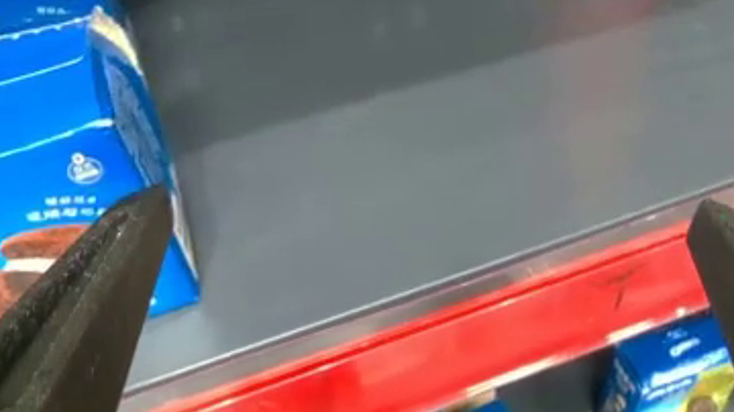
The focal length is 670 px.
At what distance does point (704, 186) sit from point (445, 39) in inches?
6.12

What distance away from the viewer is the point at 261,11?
0.409 m

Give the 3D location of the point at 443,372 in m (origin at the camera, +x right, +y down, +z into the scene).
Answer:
(0.031, 0.066, 0.260)

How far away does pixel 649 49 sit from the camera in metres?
0.343

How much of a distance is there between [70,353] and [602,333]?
9.20 inches

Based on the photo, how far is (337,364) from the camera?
249mm

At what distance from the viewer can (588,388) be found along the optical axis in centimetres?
64.5

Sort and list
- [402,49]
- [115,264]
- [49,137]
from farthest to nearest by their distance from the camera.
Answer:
[402,49] > [49,137] > [115,264]

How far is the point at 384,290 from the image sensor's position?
0.257 m

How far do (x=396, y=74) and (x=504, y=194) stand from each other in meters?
0.101

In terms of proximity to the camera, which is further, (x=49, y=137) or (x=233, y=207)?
(x=233, y=207)

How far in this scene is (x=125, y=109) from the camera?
228mm

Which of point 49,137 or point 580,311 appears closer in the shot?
point 49,137

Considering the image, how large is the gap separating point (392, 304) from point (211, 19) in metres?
0.239

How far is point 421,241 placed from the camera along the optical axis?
0.272 meters

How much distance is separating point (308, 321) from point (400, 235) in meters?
0.054

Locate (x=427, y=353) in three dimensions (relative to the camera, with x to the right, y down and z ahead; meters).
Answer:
(0.024, 0.058, 0.256)

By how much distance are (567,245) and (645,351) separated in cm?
33.5

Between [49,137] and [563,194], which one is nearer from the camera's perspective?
[49,137]

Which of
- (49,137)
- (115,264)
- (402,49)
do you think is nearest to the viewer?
(115,264)

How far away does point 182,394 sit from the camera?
240 millimetres

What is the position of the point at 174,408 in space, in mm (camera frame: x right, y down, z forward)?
(-70, 75, 240)

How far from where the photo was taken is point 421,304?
9.96 inches
